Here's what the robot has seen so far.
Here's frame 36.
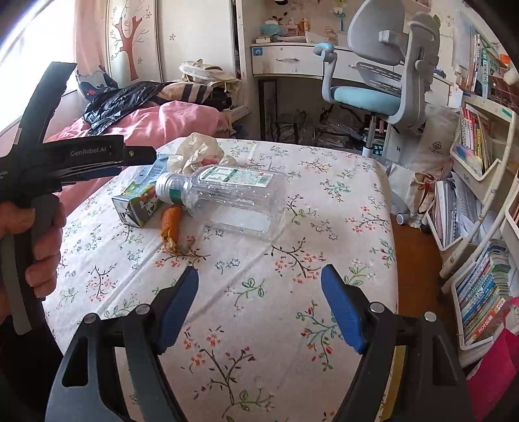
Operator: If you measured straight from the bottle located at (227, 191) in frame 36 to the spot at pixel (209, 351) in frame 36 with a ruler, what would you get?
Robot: 142 mm
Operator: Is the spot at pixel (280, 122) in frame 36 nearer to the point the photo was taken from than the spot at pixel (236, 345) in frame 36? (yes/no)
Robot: no
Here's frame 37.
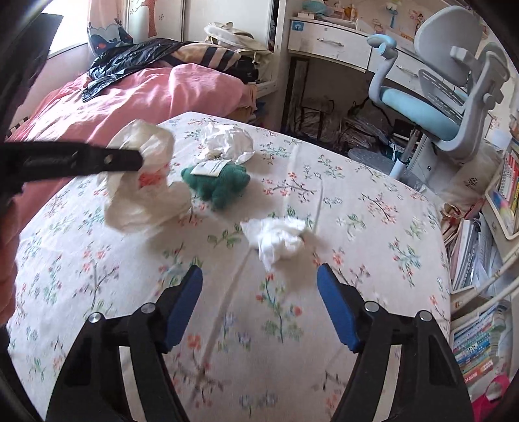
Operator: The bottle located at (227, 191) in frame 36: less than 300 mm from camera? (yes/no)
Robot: yes
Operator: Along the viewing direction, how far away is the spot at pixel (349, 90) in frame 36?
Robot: 556 mm
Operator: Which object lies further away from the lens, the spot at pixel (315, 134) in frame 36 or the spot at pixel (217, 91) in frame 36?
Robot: the spot at pixel (315, 134) in frame 36
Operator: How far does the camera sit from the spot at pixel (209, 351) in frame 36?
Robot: 117 mm
